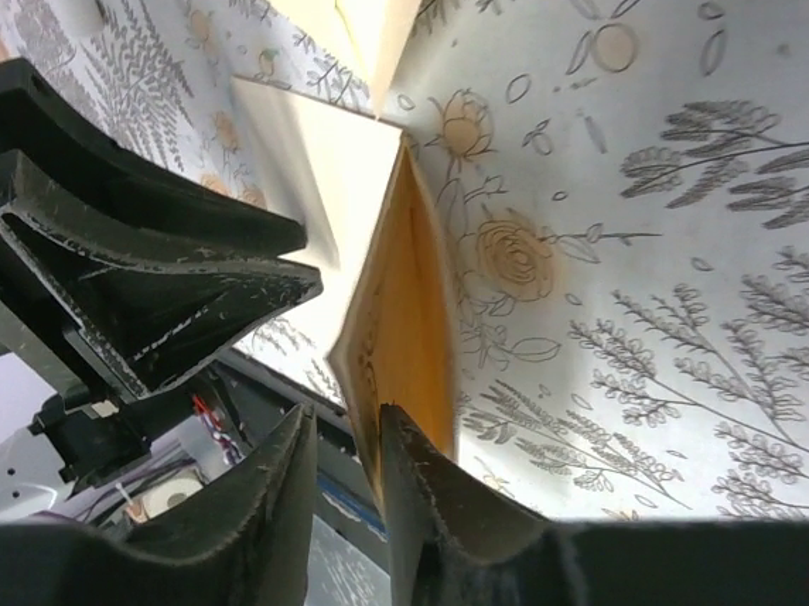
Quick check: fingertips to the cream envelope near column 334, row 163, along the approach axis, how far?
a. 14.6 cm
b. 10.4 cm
b
